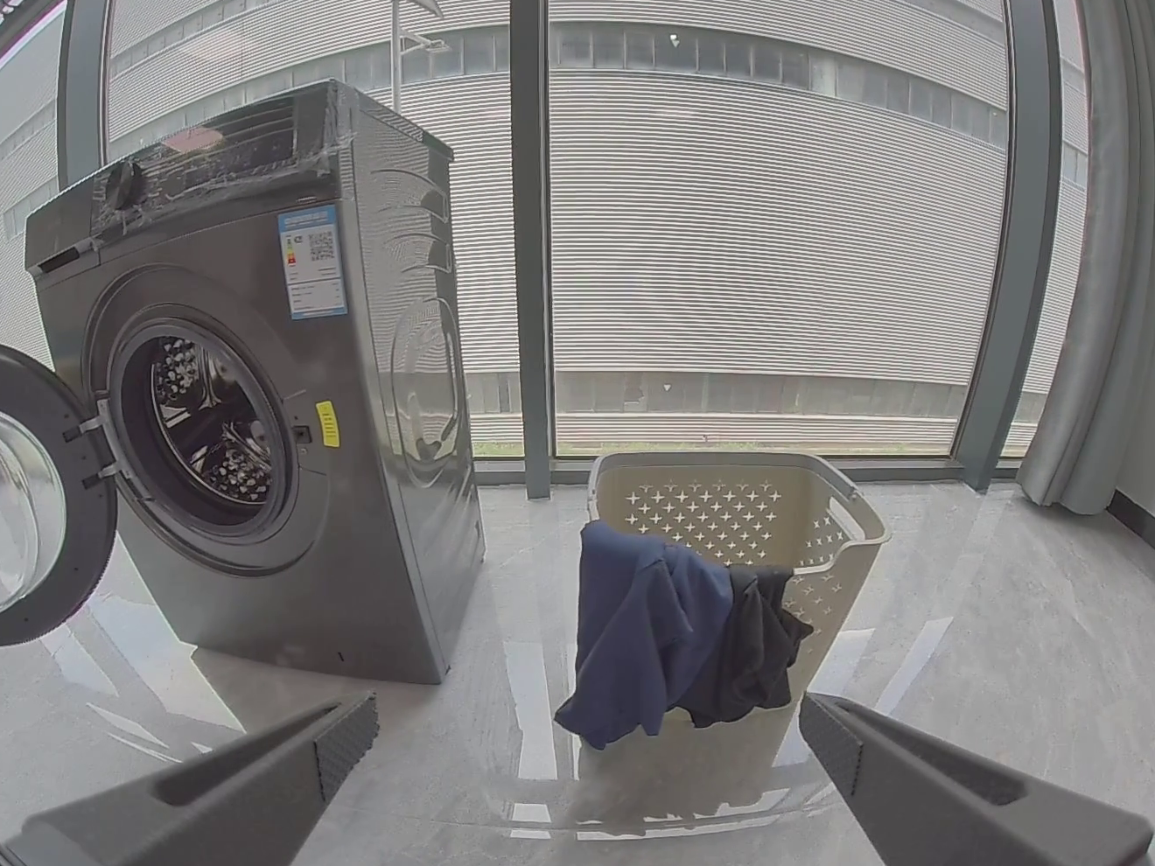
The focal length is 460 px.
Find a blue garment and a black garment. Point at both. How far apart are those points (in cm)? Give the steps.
Blue garment: pixel (654, 603), depth ≈ 45.4 cm
Black garment: pixel (742, 677), depth ≈ 47.4 cm
Offset across the image ≈ 14.8 cm
Depth offset = 47.4 − 45.4 = 2.0 cm
Straight-line distance = √(offset across the image² + depth offset²) = √(14.8² + 2.0²) = 14.9 cm
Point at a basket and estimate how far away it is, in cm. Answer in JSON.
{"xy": [753, 509], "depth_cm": 73.0}
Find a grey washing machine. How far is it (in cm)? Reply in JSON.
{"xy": [252, 295], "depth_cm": 40.4}
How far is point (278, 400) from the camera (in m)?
0.471
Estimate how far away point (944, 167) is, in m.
0.942
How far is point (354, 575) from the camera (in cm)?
57.6
